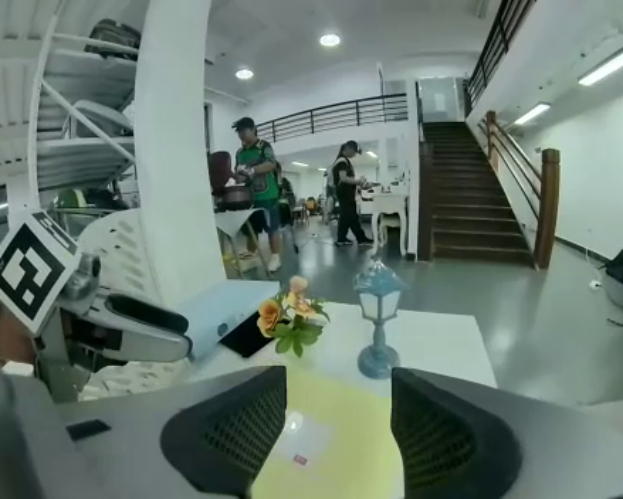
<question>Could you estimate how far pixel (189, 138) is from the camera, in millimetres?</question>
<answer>Roughly 833 millimetres.</answer>
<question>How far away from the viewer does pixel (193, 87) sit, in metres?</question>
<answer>Roughly 0.794 metres.</answer>
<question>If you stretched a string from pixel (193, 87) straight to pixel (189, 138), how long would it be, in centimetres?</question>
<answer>Roughly 24.8 centimetres.</answer>
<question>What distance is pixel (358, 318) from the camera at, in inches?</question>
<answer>Roughly 19.2 inches.</answer>
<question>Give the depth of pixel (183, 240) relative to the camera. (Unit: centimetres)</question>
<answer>Roughly 87.5 centimetres.</answer>
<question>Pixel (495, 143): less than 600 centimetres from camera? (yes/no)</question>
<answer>Yes.</answer>
